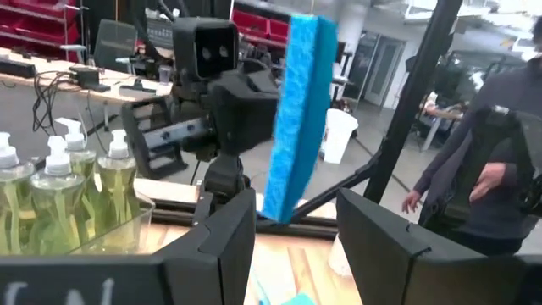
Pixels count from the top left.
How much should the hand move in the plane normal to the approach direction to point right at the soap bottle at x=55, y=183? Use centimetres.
Left 31.4 cm; down 11.0 cm.

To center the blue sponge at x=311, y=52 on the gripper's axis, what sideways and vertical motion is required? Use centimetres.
Right 0.6 cm; up 5.7 cm.

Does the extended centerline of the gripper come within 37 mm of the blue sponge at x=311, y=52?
Nope.

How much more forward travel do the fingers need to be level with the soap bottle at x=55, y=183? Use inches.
9.6 in.

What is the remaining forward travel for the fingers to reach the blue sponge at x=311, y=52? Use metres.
0.031 m.

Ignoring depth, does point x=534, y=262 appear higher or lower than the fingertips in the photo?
Lower.

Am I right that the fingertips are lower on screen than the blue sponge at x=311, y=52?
Yep.

